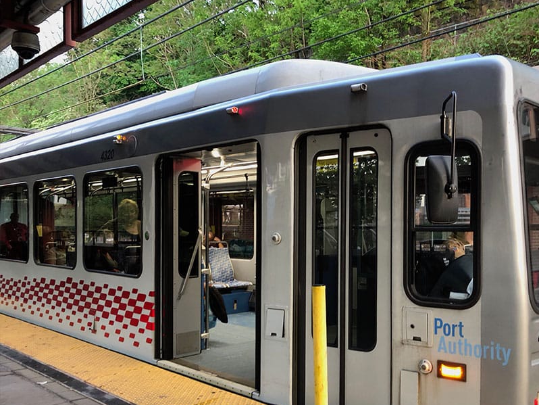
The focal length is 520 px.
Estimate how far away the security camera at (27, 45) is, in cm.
469.5
